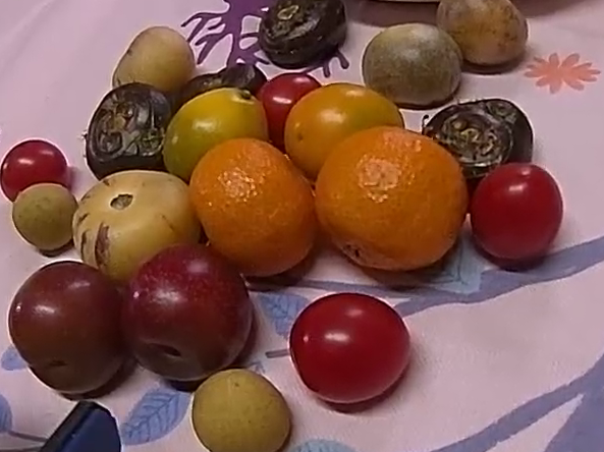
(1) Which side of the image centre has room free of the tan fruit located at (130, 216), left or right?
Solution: right
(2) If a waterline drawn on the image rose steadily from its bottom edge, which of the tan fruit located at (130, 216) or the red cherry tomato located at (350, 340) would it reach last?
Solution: the tan fruit
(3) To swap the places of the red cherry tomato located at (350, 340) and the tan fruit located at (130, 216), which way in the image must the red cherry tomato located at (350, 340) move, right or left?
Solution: left
